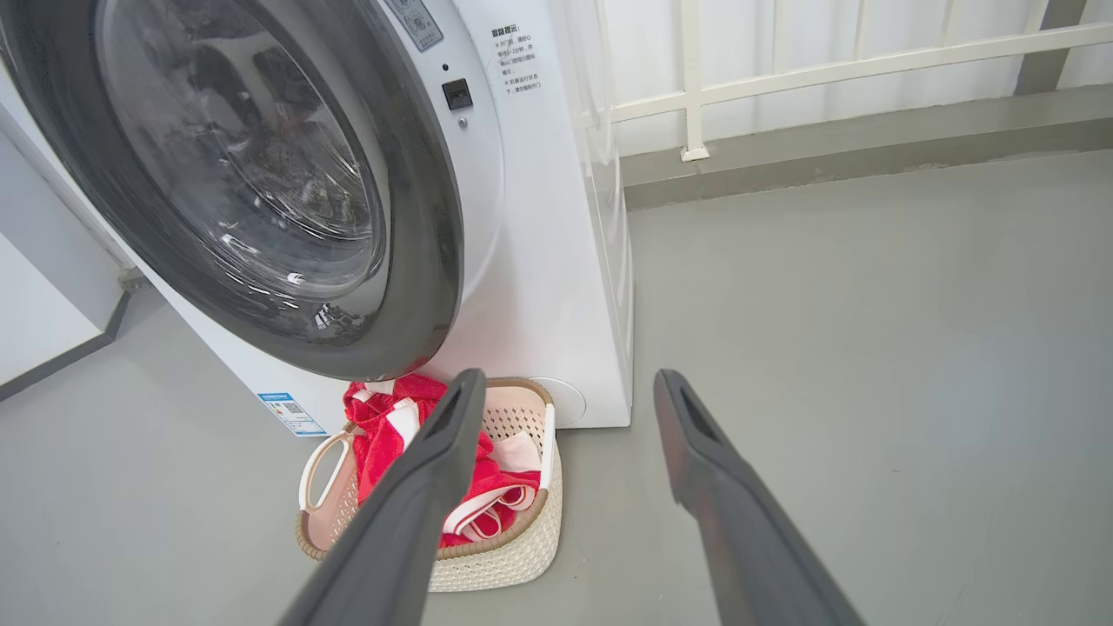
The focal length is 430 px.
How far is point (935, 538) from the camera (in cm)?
41.0
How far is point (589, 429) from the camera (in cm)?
62.0
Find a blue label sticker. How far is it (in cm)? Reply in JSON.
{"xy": [280, 402], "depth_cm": 68.3}
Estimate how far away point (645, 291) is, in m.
0.86
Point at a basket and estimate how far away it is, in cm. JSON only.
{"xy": [500, 562], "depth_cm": 40.0}
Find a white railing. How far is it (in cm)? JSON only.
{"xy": [770, 81], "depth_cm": 104.3}
